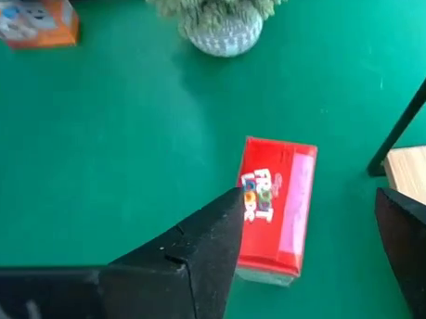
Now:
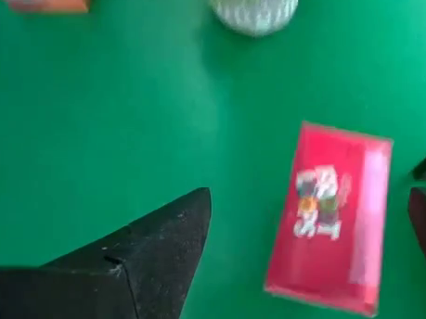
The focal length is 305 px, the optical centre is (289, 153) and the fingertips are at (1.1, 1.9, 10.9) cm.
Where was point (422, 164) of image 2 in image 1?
[372, 162]
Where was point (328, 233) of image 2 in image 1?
[263, 218]
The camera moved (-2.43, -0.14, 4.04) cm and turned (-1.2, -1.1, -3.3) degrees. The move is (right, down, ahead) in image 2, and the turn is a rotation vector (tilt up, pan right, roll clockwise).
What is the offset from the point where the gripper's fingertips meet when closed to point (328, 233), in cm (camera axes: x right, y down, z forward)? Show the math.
Match in image 1: (263, 218)
Lens distortion: small
Corrected for the turn = (263, 218) rotated by (1.2, 1.1, 3.3) degrees = (265, 210)
Disparity in x = 265 - 328 = -63 px
Pixels from centre = 265 - 289 = -24 px
Depth = (focal length * move right - pixels from centre * move ahead) / disparity = (305 * (-2.43) - (-24) * 4.04) / (-63) = (-741.15 - (-96.96)) / (-63) = -644.19 / (-63) = 10.2 cm
Right of the camera = (x - centre x) * depth / focal length = (328 - 289) * 10.2 / 305 = 1.3 cm
Down from the camera = (y - centre y) * depth / focal length = (233 - 153) * 10.2 / 305 = 2.7 cm
From the fingertips = (right, down, depth) - fingertips = (1.3, 2.7, 10.2) - (1.1, 1.9, 10.9) = (0.2, 0.8, -0.7) cm
If I closed now, would that point be between the fingertips? yes
